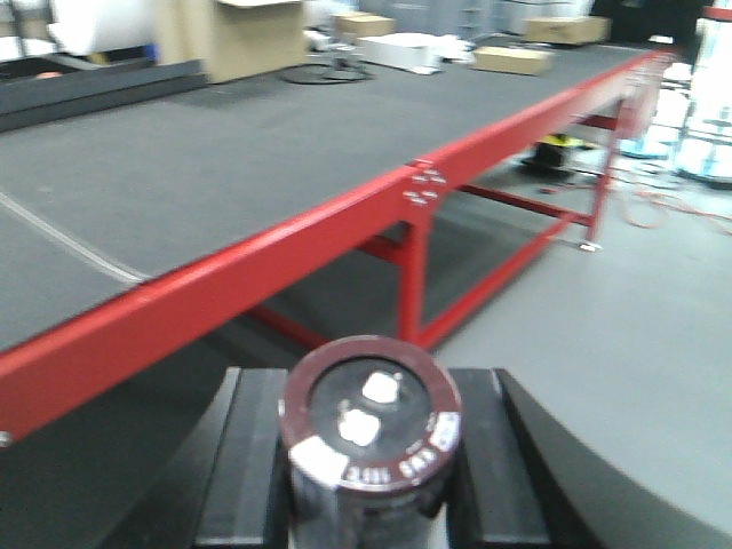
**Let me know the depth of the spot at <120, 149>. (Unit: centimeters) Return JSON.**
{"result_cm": 125.7}

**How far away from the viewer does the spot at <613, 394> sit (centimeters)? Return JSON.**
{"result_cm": 160.0}

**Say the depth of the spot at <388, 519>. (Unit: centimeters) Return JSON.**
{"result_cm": 9.5}

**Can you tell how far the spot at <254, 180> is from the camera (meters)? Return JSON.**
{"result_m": 1.092}

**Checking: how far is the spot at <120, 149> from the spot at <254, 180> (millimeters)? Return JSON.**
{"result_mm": 377}

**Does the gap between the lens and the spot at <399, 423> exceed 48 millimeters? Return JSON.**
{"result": true}

